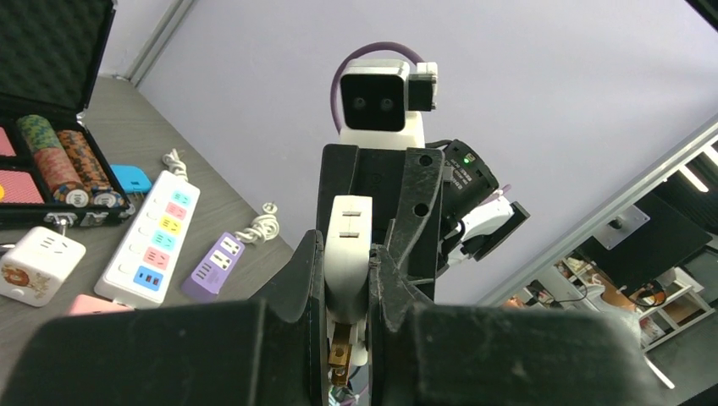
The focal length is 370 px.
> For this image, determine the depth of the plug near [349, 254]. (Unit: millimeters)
128 millimeters
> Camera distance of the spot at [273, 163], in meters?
0.918 meters
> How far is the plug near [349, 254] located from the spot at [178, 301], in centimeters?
50.8 centimeters
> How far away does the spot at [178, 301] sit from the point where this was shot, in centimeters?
54.2 centimeters
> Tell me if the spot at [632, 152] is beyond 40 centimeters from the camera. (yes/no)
Yes
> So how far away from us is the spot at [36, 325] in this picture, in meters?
0.390 meters
